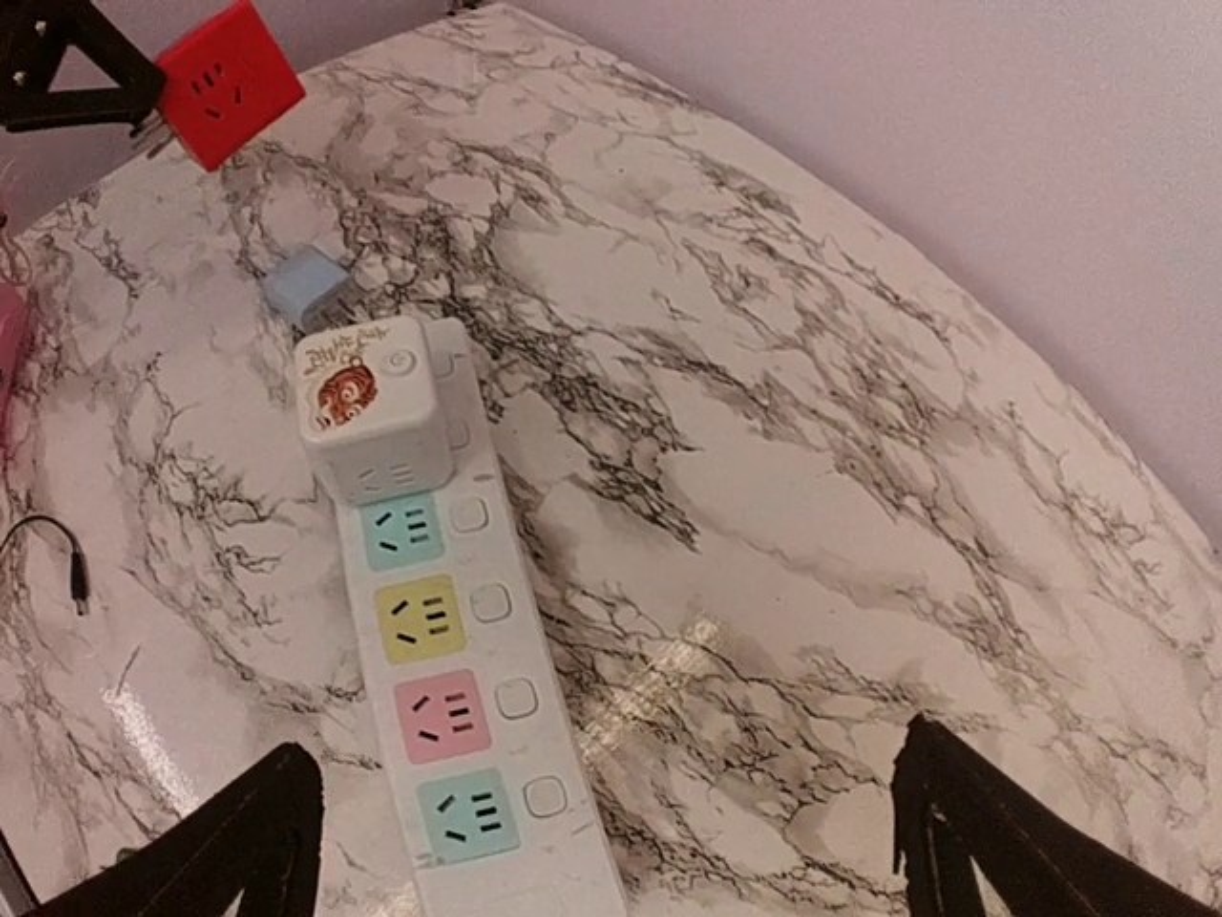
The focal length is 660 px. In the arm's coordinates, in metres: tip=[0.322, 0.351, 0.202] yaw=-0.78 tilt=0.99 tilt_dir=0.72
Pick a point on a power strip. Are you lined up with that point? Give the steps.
Power strip: pixel (499, 812)
Spot straight below the gripper: (554, 799)
Error right in the picture ~ -0.021 m
Error up in the picture ~ -0.006 m
Picture right, in the arm's axes = (cos(yaw), sin(yaw)) = (cos(-0.78), sin(-0.78)) = (0.711, -0.703)
Picture up, in the arm's axes = (-sin(yaw), cos(yaw)) = (0.703, 0.711)
Move = error right * picture right + error up * picture up = -0.021 * (0.711, -0.703) + (-0.006) * (0.703, 0.711) = (-0.019, 0.010) m
Goal = tip + move = (0.322, 0.351) + (-0.019, 0.010) = (0.303, 0.361) m
Distance to move = sqrt((-0.019)**2 + 0.010**2) = 0.021 m
Lined up (within 0.02 m)? 0.021 >= 0.02, so no
